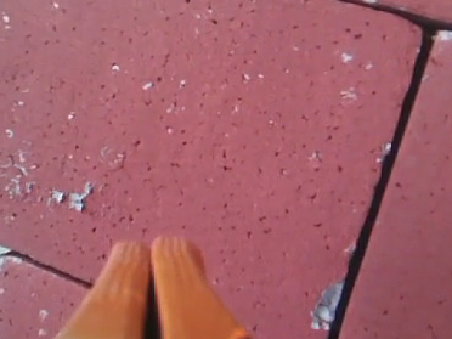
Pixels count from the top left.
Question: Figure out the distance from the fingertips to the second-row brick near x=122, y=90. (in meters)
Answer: 0.104 meters

